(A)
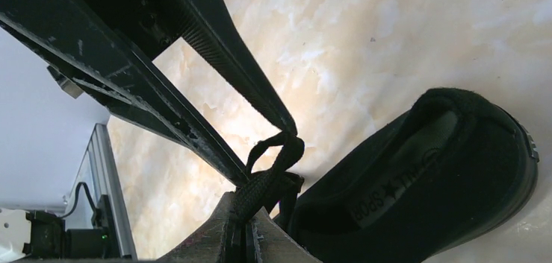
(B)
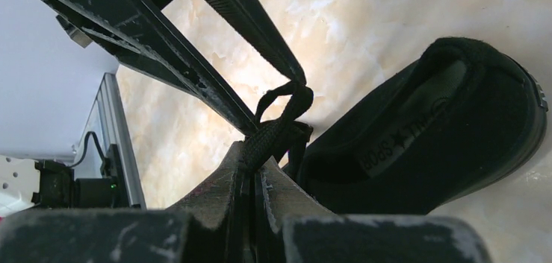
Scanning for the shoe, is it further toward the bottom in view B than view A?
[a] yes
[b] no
[b] no
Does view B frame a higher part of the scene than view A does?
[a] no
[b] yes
[a] no
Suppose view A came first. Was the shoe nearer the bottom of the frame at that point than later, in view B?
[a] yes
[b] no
[a] yes
